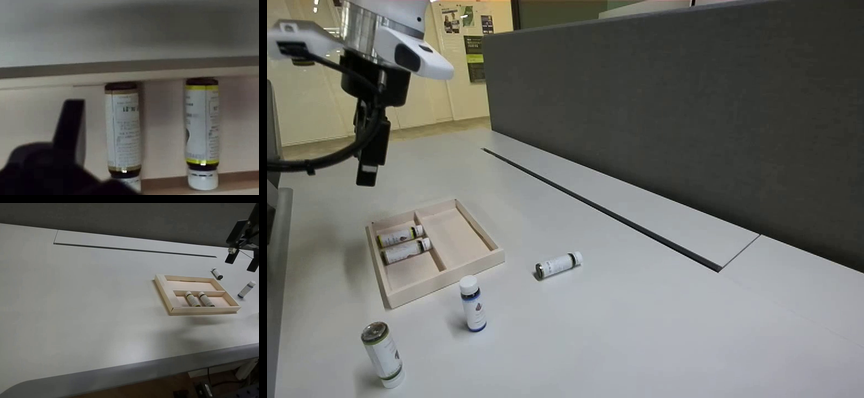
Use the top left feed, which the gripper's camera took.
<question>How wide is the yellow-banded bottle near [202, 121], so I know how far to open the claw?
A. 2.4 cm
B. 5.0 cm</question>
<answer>A</answer>
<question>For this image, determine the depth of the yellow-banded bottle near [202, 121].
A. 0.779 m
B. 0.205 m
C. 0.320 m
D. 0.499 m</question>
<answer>C</answer>
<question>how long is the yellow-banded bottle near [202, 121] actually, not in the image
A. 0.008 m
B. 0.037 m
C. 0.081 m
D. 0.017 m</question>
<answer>C</answer>
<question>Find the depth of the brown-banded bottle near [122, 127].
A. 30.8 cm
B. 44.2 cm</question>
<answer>A</answer>
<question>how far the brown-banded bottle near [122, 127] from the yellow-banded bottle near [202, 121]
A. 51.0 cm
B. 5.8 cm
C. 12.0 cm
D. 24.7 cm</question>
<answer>B</answer>
